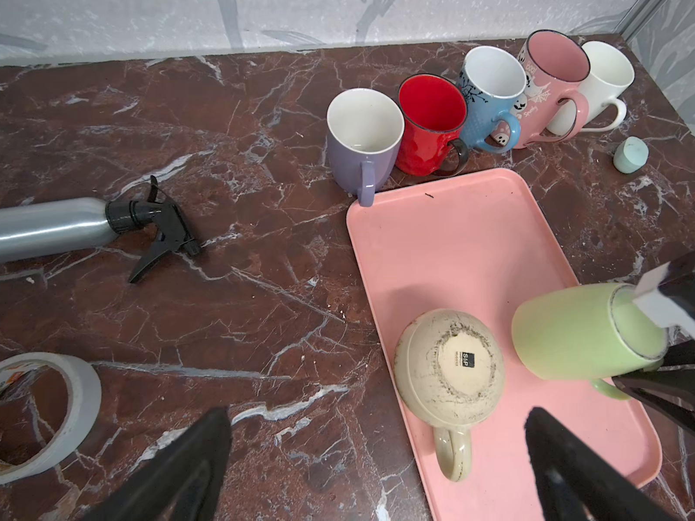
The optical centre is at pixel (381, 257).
Q1. In centimetres, what is the displacement from the camera's optical center to the green mug? Use the axes x right, y down, z forward.
A1. (17.7, 6.2, 25.5)

Q2. Using the camera's axis convention (x right, y down, z forward), give the vector in centimetres that goes from the gripper's fingertips to the handle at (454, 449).
A2. (6.2, 9.9, 15.2)

